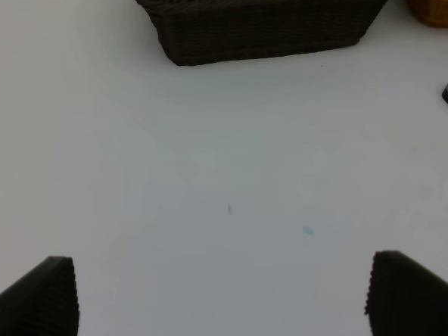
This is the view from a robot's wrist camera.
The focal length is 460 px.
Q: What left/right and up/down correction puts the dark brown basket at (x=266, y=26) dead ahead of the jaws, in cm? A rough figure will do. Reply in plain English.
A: Aiming the tool tip at the dark brown basket at (x=266, y=26) without moving forward requires 6cm right and 1cm up.
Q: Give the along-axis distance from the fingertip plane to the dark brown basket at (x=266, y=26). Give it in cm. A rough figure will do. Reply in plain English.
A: Depth-wise, along the approach, the dark brown basket at (x=266, y=26) lies in front of the fingers by 42cm.
